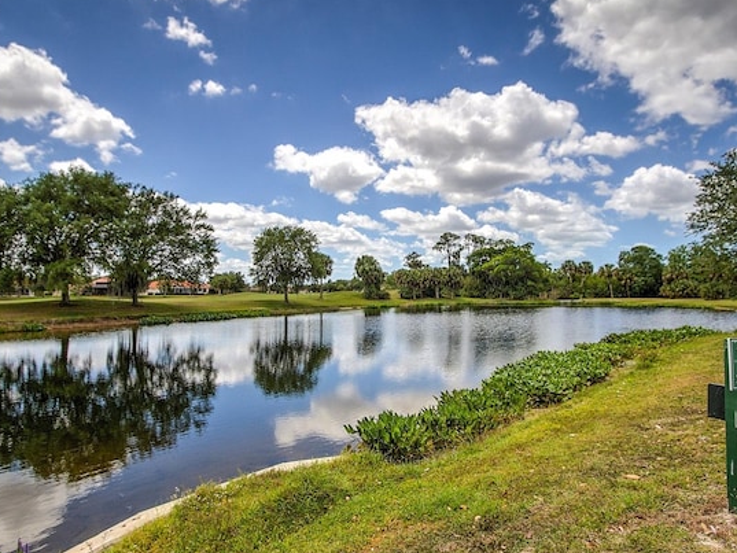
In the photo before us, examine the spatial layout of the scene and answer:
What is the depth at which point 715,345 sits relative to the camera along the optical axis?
1708 cm

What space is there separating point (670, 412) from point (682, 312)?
186 feet

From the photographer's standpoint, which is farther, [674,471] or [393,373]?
[393,373]

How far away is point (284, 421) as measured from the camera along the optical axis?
1280 cm

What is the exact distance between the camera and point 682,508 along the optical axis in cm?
471

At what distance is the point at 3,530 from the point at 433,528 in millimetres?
7165

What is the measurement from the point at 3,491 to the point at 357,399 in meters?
9.58

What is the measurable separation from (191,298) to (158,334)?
39.0m

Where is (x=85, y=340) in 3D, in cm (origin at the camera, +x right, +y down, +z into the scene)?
(-1945, 446, 2937)

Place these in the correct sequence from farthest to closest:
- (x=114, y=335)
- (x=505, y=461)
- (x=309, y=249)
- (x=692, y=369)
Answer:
(x=309, y=249), (x=114, y=335), (x=692, y=369), (x=505, y=461)

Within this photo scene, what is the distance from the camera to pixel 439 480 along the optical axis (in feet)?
21.4

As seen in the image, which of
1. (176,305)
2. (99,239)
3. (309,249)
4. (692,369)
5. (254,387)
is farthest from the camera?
(309,249)

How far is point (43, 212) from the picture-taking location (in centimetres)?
3893

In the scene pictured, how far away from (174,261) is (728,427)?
56.8 metres

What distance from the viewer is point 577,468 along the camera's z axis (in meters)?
6.08

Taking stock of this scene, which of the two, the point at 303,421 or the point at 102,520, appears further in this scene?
the point at 303,421

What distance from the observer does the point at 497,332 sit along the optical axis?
112 feet

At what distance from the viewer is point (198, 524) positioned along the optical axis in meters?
6.07

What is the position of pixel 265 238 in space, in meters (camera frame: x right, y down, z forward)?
(-16.34, -6.00, 68.77)

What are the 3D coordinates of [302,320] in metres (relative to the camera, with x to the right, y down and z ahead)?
(-7.82, 5.23, 51.34)

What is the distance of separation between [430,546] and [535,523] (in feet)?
3.86

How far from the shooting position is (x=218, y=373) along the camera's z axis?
2021 cm

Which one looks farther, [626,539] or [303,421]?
[303,421]
